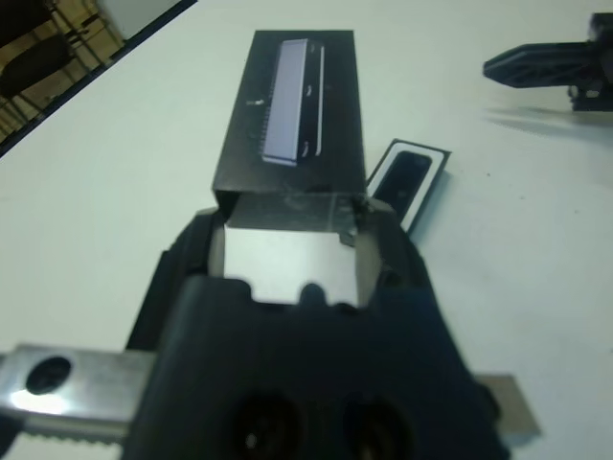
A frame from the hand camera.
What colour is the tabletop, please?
The tabletop is white.
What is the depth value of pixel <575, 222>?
8.0 inches.
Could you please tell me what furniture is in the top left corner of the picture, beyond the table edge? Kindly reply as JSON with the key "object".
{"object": "chairs"}
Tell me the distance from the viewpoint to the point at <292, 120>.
4.3 inches.
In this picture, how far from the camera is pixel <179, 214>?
11.4 inches.
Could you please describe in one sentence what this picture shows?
A dark gripper reaches over a white table towards a black box with a picture printed on it, with a smaller black and white item lying beside it.
